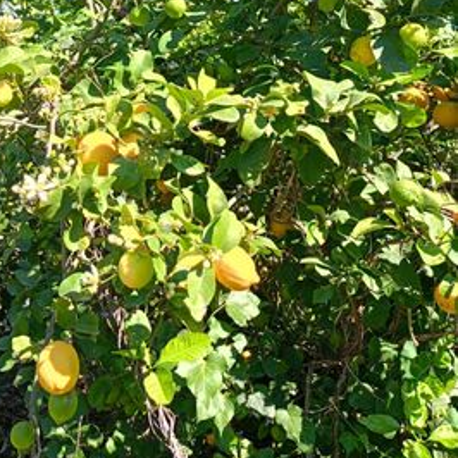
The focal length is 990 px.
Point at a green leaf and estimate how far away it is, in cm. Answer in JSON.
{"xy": [205, 384], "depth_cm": 141.8}
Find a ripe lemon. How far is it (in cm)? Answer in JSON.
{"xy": [57, 367], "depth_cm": 144.9}
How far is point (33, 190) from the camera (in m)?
1.402
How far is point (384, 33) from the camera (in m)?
1.624
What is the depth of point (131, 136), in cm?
152.1
